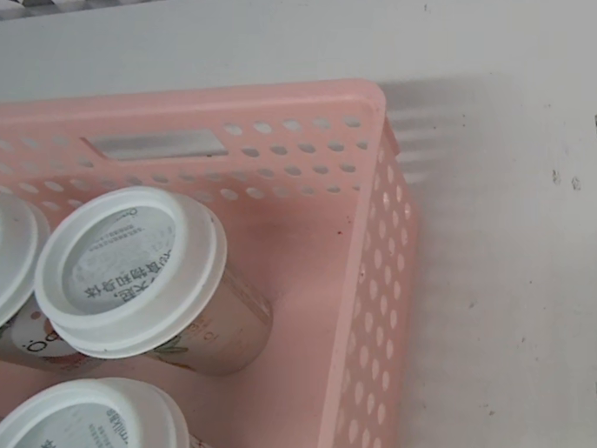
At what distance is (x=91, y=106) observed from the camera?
1.119 feet

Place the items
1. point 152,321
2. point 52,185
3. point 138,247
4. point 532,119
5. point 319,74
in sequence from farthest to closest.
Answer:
point 319,74, point 52,185, point 532,119, point 138,247, point 152,321

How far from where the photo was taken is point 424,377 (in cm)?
29.1

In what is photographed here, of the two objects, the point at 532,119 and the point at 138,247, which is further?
the point at 532,119

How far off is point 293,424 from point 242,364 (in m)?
0.042

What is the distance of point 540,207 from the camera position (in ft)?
1.024

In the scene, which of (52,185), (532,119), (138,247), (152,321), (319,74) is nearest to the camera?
(152,321)

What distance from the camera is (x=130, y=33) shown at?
510 mm

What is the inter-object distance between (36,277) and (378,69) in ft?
0.717

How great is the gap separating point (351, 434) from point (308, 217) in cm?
14.7

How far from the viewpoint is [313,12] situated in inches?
17.97

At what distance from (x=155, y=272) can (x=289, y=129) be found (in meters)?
0.083

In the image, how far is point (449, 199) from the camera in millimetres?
339

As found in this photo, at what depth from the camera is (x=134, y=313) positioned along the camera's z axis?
27.9 cm

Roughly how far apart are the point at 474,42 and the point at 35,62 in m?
0.311

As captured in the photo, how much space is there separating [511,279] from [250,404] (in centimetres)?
14.4

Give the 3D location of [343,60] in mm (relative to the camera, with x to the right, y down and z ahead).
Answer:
(33, -102, 423)

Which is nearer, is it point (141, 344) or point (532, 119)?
point (141, 344)

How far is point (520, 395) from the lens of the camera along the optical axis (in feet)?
0.871

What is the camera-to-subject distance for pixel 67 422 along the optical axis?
0.891 ft

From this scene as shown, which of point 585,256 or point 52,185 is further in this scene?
point 52,185

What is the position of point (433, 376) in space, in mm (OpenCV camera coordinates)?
(64, 71, 289)

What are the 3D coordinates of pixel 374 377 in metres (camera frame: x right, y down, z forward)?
(0.032, 0.063, 0.259)
